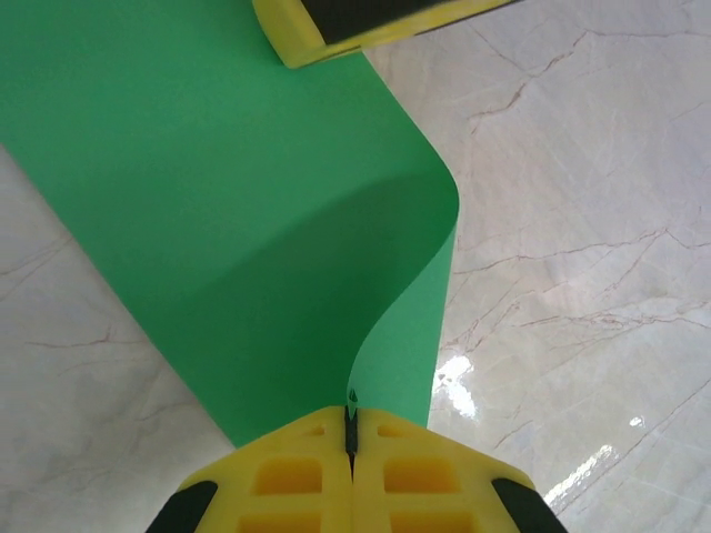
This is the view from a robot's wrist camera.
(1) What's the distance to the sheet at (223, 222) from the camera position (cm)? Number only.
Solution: 11.7
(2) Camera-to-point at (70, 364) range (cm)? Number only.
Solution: 10.5
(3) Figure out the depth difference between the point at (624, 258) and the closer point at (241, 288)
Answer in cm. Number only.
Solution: 5.3
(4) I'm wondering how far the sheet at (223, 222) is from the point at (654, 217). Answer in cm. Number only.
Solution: 17.1
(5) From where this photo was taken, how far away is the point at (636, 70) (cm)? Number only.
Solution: 17.5
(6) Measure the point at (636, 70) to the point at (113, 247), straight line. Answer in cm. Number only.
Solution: 20.2
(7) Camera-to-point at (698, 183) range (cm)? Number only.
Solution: 18.8
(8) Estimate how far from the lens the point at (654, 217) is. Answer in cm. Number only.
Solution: 17.8
